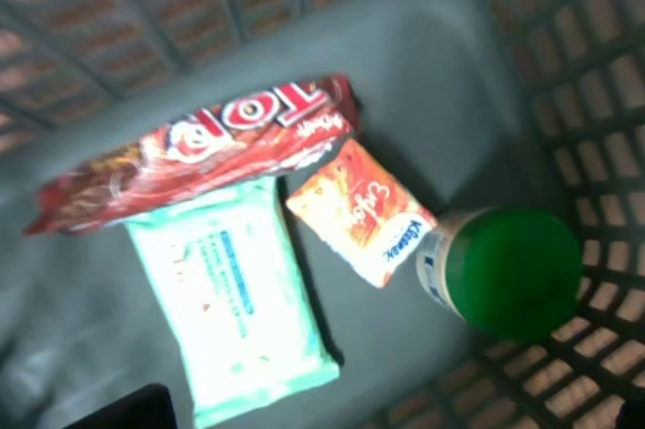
(1) Fingers open to 3.9 centimeters. Is the green-lidded bottle located at (499,254) too wide for them?
Solution: yes
(2) Is the teal packet located at (211,244) broader than 10 centimeters?
Solution: no
(3) To land on the teal packet located at (211,244), should the red snack bag located at (263,134) move up or down on screen?
Solution: down
(4) I'm trying to figure out the layout here. Is the green-lidded bottle located at (499,254) on the left or the right of the red snack bag located at (263,134) in the photo?
Solution: right
(5) Do you think the red snack bag located at (263,134) is narrow enough for the gripper fingers if they open to 2 centimeters?
Solution: no
(6) Ignoring horizontal offset, is the green-lidded bottle located at (499,254) down or up from the red snack bag located at (263,134) in the frame?
Solution: down
(7) Someone wants to drag the green-lidded bottle located at (499,254) to the teal packet located at (211,244). Do they drag it right or left in the picture?
Solution: left
